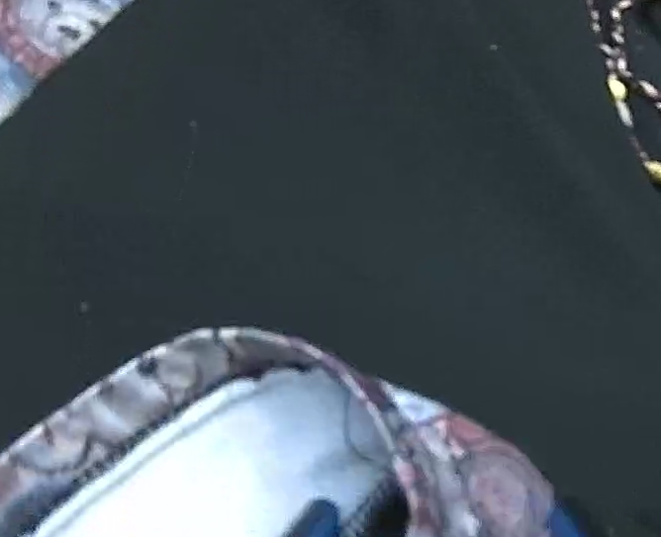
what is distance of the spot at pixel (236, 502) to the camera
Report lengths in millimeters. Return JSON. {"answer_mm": 164}
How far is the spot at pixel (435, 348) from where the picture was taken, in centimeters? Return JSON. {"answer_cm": 21.3}
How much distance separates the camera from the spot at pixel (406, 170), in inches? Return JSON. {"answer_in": 9.6}
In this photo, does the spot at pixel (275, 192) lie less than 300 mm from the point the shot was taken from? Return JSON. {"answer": true}
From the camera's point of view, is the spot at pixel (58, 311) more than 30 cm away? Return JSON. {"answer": false}
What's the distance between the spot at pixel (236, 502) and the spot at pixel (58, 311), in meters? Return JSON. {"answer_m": 0.062}
